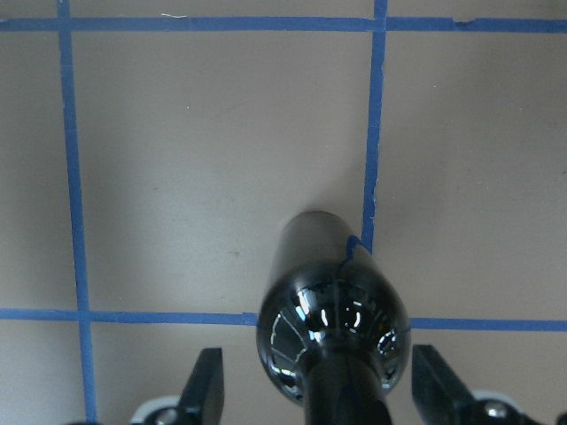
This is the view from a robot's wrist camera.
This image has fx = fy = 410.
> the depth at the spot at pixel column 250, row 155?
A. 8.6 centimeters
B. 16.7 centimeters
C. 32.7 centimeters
C.
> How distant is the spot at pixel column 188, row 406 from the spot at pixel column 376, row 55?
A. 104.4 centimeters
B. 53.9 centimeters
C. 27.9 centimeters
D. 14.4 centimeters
C.
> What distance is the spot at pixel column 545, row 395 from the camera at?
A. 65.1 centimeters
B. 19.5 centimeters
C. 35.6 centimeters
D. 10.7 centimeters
C.
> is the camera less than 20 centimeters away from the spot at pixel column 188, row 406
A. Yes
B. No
A.
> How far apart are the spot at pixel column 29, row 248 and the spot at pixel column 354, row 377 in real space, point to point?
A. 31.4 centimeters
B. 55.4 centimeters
A.
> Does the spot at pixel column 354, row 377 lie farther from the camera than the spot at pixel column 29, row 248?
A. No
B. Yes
A.
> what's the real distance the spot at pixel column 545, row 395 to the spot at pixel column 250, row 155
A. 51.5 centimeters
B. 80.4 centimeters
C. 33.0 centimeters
C.
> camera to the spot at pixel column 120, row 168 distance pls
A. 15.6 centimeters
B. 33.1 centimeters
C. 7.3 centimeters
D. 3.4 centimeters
B.
